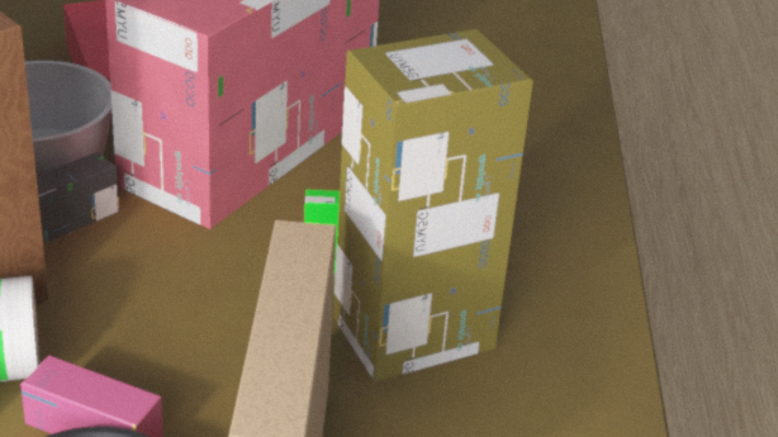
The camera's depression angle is 36°.
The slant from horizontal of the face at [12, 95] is 90°.
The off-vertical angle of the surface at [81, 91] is 12°.
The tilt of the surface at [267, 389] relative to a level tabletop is 0°.
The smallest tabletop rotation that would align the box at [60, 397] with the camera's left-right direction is 23°.
